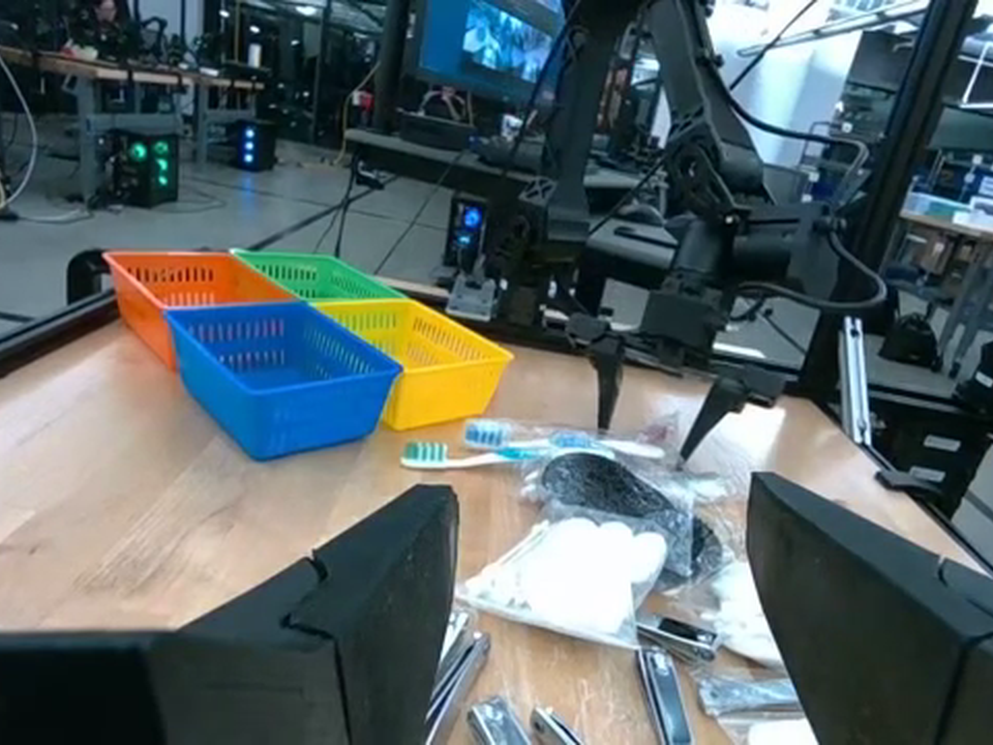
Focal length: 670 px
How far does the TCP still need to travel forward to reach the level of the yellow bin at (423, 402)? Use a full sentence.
In the gripper's forward direction, the gap from the tips to the yellow bin measures 37.6 cm.
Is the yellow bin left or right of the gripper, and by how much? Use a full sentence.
The arm's lateral step to align the jaws with the yellow bin is 9.8 cm left.
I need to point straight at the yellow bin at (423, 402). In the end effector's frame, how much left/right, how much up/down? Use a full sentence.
The alignment correction needed for the yellow bin at (423, 402) in the gripper's frame is 9.8 cm left and 13.5 cm down.
